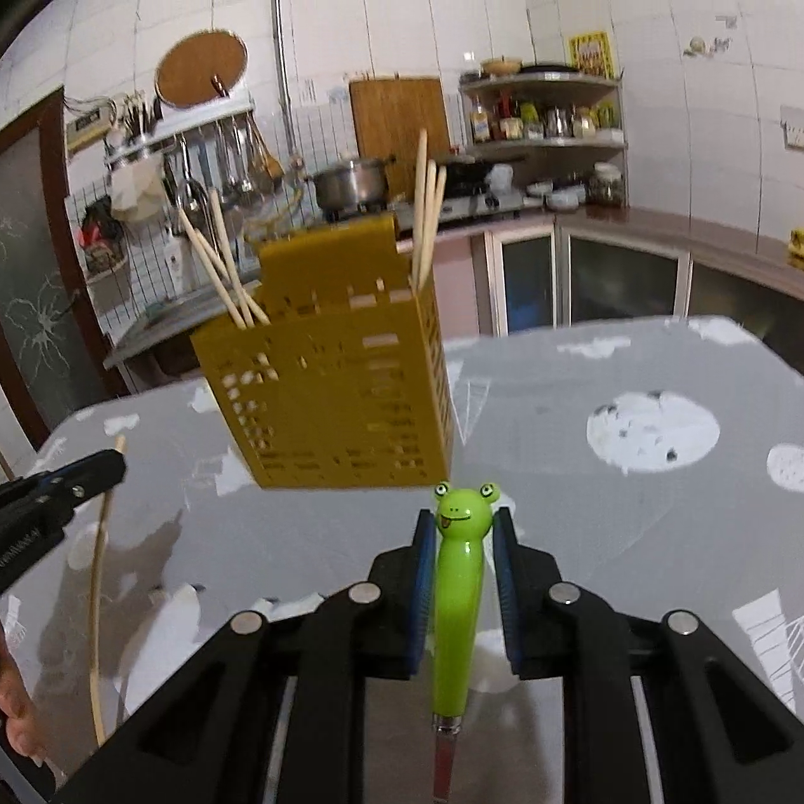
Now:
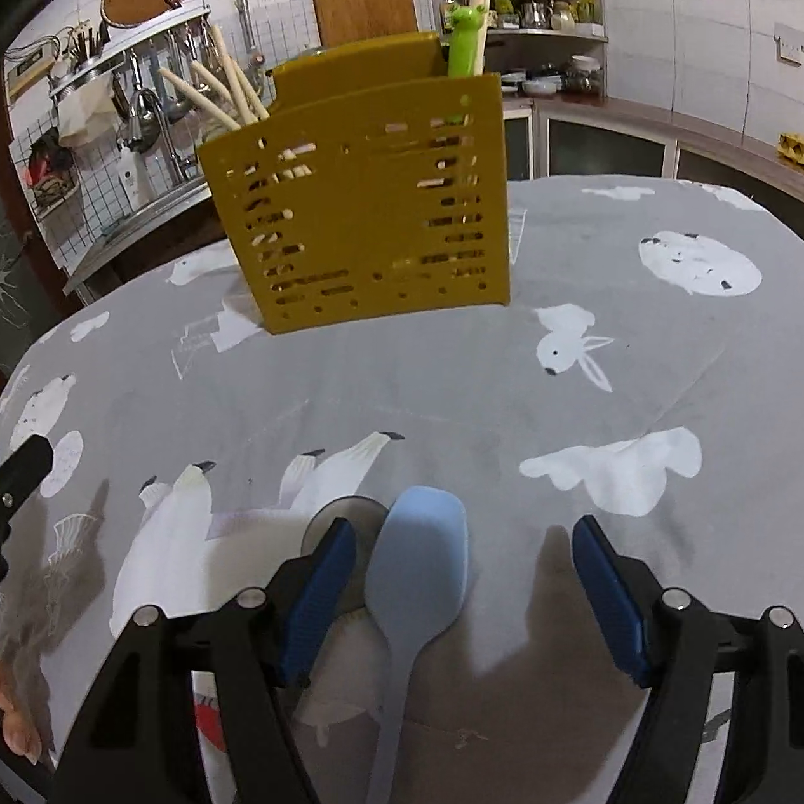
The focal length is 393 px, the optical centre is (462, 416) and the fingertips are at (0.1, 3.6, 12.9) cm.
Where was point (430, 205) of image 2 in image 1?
[374, 410]
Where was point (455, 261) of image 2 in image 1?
[398, 454]
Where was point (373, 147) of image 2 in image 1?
[327, 360]
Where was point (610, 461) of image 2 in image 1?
[490, 646]
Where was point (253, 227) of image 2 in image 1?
[236, 410]
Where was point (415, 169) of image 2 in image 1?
[361, 381]
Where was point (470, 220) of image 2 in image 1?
[407, 424]
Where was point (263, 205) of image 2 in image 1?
[242, 395]
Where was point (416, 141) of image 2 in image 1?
[361, 359]
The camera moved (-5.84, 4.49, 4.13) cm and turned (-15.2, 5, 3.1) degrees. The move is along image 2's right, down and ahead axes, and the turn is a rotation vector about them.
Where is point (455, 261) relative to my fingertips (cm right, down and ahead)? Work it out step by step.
Same point in image 1: (398, 454)
Lens distortion: small
Corrected for the turn = (398, 454) rotated by (15.2, -5, -3.1) degrees = (361, 353)
Shift in x = 361 - 455 = -94 px
Pixels from centre = 361 - 462 = -101 px
Depth = (focal length * move right - pixels from centre * move ahead) / shift = (393 * (-5.84) - (-101) * 4.13) / (-94) = (-2295.12 - (-417.13)) / (-94) = -1877.99 / (-94) = 20.0 cm
Right of the camera ~ -0.4 cm
Down from the camera ~ -8.4 cm
From the fingertips = (right, down, depth) - fingertips = (-0.4, -8.4, 20.0) - (0.1, 3.6, 12.9) = (-0.5, -12.0, 7.1) cm
Between the fingers? no
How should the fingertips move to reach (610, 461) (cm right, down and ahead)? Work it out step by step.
Same point in image 1: (490, 646)
Lens distortion: large, but it has little effect on this depth
Corrected for the turn = (490, 646) rotated by (15.2, -5, -3.1) degrees = (463, 521)
Shift in x = 463 - 610 = -147 px
Pixels from centre = 463 - 462 = 1 px
Depth = (focal length * move right - pixels from centre * move ahead) / shift = (393 * (-5.84) - 1 * 4.13) / (-147) = (-2295.12 - 4.13) / (-147) = -2299.25 / (-147) = 15.6 cm
Right of the camera ~ 6.2 cm
Down from the camera ~ 1.9 cm
From the fingertips = (right, down, depth) - fingertips = (6.2, 1.9, 15.6) - (0.1, 3.6, 12.9) = (6.1, -1.7, 2.7) cm
Between the fingers? no
